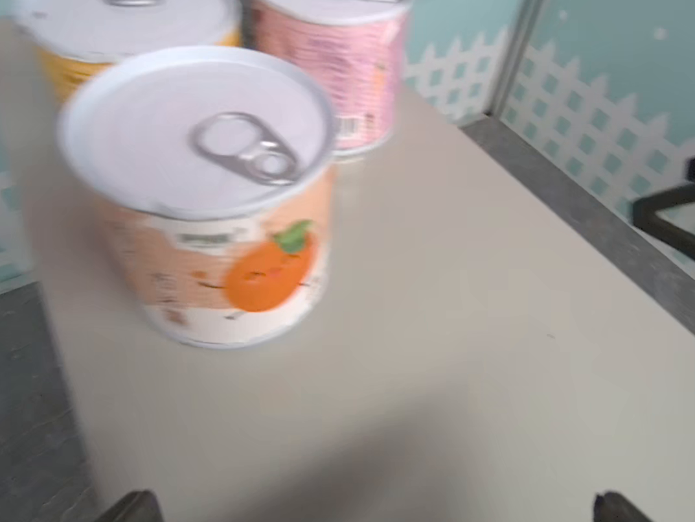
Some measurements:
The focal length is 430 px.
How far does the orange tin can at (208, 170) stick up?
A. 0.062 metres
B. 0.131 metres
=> A
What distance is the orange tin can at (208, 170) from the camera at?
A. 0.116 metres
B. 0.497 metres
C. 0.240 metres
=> A
